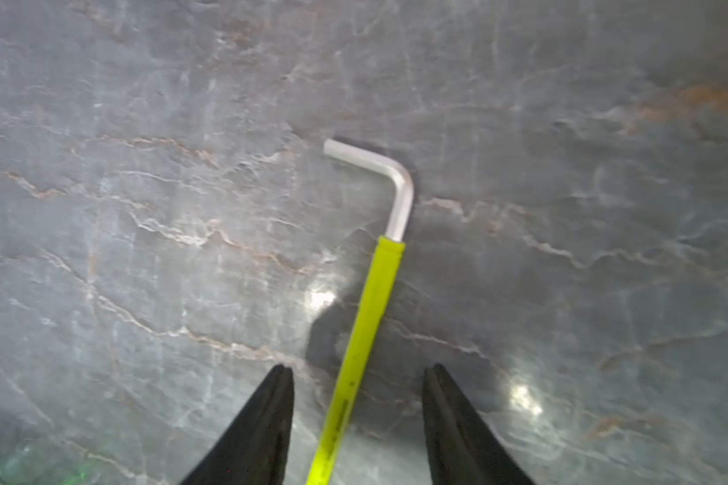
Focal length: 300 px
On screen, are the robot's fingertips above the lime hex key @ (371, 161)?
no

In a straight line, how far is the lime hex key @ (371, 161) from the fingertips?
6.7cm

